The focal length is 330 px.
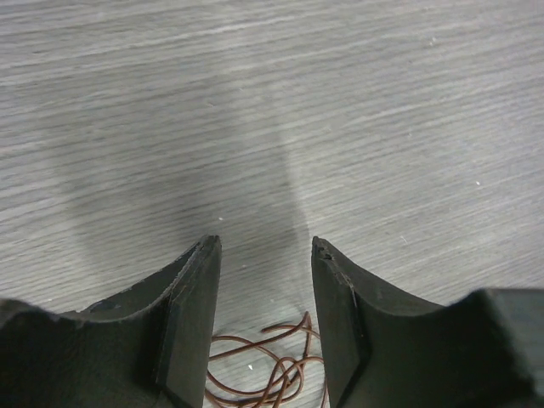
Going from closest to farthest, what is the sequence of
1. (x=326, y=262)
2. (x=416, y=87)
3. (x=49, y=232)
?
1. (x=326, y=262)
2. (x=49, y=232)
3. (x=416, y=87)

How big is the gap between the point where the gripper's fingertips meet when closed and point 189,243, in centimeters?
3.4

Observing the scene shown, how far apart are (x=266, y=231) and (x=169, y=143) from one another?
0.193 feet

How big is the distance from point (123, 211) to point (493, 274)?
0.207 m

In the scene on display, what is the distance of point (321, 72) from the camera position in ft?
0.508

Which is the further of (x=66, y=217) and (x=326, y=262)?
(x=66, y=217)

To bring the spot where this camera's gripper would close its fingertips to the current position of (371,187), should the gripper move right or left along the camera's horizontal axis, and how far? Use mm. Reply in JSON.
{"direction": "right", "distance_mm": 53}

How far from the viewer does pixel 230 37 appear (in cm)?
14.3

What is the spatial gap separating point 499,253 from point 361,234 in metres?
0.094

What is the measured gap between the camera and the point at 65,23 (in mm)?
127

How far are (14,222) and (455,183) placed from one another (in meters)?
0.210

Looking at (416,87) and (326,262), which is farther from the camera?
(416,87)

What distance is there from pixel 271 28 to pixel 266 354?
0.155 metres

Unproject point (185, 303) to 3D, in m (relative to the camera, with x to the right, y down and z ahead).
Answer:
(-0.023, 0.026, 0.087)

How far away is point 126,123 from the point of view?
0.137 meters

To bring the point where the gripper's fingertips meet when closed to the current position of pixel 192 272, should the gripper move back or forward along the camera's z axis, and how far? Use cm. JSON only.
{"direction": "back", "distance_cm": 4.9}

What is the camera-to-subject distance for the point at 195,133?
14.5cm

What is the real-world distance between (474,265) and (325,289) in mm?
131

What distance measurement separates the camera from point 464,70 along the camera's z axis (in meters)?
0.174

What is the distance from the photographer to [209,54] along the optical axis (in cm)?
14.2

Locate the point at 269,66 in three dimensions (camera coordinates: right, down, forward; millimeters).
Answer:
(-1, -62, 149)

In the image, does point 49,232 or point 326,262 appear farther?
point 49,232

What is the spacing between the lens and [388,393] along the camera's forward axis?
2.49 inches

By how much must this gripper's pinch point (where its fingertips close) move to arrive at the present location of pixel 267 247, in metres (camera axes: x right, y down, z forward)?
(0.001, 0.002, 0.011)

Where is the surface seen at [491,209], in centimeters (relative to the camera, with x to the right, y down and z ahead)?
(12.6, 0.2, 19.1)

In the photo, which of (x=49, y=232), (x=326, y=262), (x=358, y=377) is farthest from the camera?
(x=49, y=232)

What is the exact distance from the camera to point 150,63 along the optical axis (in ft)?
0.447
